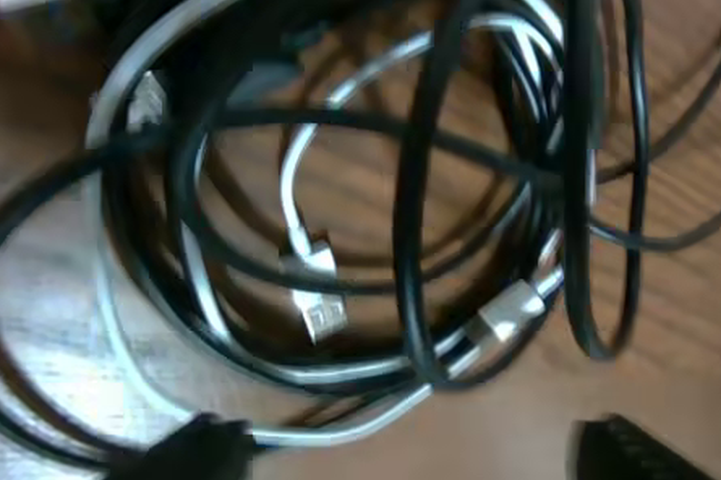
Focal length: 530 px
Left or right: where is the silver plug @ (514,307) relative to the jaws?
right

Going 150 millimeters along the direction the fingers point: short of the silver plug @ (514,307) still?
Nope

